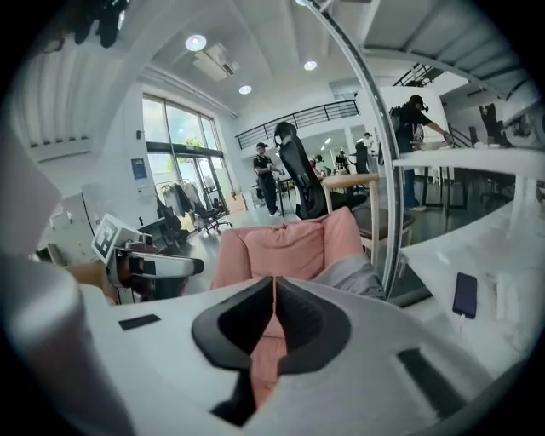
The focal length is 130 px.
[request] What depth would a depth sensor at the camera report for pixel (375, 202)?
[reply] 0.40 metres.
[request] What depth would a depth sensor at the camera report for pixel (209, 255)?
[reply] 2.06 metres.
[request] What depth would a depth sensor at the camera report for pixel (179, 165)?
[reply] 3.24 metres.
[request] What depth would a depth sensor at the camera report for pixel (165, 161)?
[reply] 2.77 metres.
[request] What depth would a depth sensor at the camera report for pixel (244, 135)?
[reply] 5.89 metres.
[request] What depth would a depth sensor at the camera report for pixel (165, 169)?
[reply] 2.77 metres.
